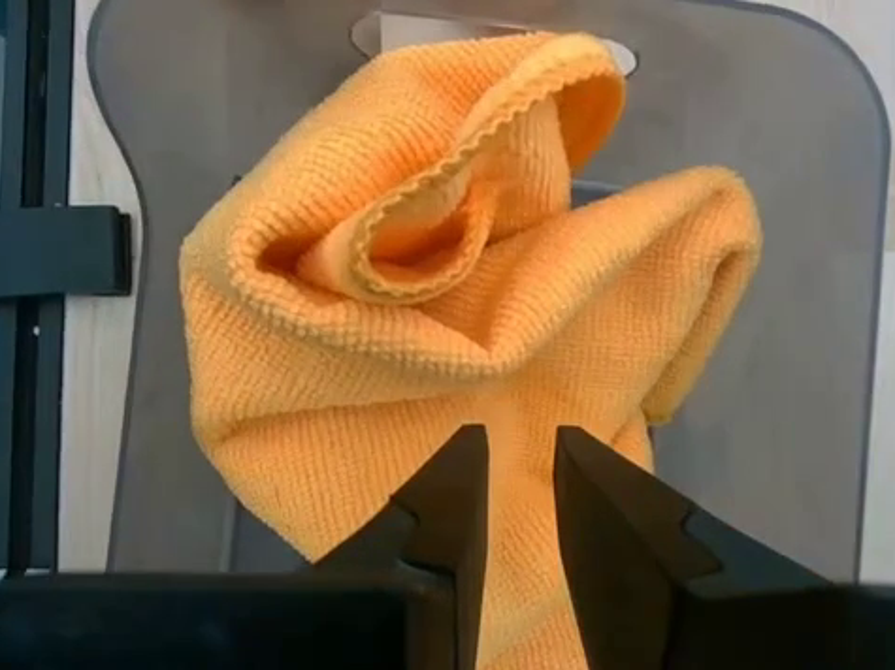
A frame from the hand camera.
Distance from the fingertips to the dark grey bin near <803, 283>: 13.1 cm.
